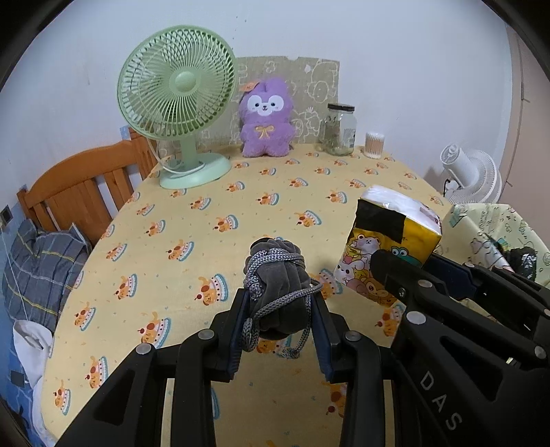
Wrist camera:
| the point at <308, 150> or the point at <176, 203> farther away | The point at <308, 150> |
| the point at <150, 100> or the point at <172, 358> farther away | The point at <150, 100> |
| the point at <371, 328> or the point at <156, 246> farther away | The point at <156, 246> |
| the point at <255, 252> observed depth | 5in |
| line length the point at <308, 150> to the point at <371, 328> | 19in |
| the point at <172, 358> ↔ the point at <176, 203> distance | 13in |
